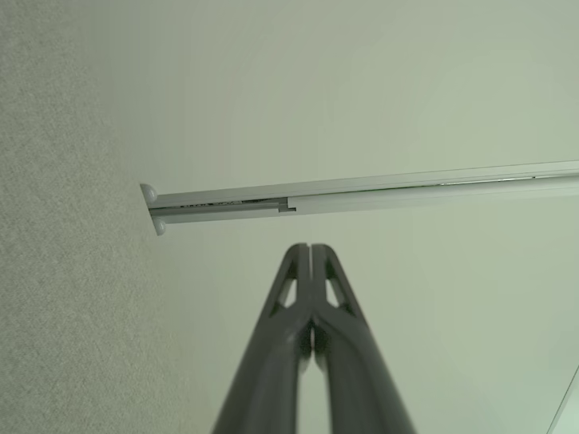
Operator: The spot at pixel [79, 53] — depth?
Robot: 29.6 centimetres
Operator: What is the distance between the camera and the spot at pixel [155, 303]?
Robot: 37.9 centimetres
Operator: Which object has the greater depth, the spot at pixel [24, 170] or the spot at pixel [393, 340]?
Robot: The spot at pixel [393, 340]
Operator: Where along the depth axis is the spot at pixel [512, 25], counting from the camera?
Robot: 51.9 centimetres
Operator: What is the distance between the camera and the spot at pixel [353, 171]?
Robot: 66.4 centimetres
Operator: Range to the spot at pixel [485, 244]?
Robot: 70.2 centimetres
